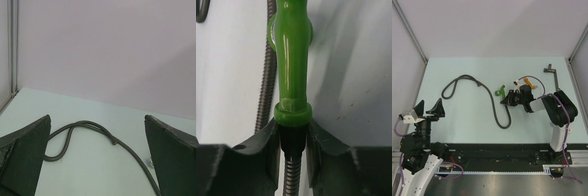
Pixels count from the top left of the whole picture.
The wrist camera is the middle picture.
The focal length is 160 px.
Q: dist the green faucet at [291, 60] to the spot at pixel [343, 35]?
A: 6.4 centimeters
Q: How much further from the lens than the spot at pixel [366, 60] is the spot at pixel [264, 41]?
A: 8.8 centimeters
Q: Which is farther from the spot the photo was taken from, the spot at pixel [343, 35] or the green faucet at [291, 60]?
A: the spot at pixel [343, 35]
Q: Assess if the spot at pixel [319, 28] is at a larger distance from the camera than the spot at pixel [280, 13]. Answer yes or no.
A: yes
